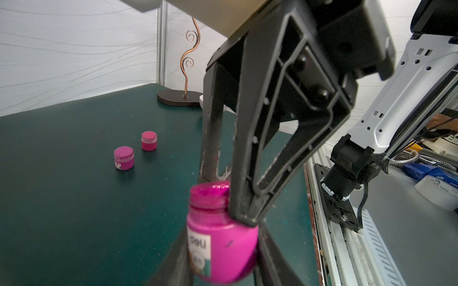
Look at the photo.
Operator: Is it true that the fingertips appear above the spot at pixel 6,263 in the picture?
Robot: Yes
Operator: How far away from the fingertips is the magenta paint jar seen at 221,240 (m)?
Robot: 0.03 m
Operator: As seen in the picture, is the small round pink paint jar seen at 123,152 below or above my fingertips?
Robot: Above
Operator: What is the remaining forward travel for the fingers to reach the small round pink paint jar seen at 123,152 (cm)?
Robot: 21 cm
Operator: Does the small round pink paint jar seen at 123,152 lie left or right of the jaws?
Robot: Left
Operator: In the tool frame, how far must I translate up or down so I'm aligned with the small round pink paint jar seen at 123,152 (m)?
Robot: Down 0.08 m
